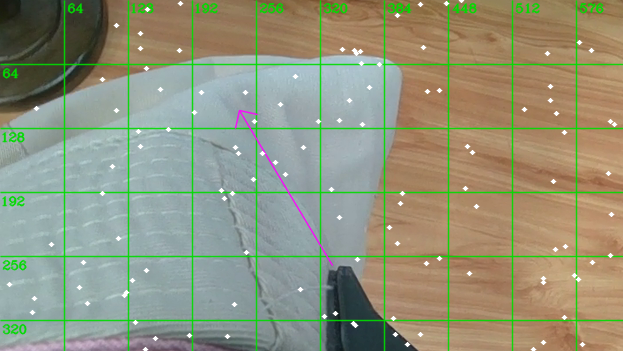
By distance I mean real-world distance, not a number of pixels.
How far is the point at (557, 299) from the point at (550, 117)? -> 16.2 cm.
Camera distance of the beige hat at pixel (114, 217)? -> 9.1 cm.
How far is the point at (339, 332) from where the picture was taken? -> 9.7 cm.
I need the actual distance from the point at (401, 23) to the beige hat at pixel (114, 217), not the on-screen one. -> 45.8 cm.
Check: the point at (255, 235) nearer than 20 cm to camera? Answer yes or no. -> Yes.
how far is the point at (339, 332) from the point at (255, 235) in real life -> 2.2 cm.
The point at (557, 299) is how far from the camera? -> 47.7 cm.
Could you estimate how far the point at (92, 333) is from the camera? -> 7.3 cm.
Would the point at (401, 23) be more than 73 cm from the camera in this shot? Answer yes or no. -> No.
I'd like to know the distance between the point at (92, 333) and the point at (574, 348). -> 48.8 cm.
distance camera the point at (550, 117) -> 51.0 cm.
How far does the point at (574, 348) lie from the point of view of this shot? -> 47.0 cm.
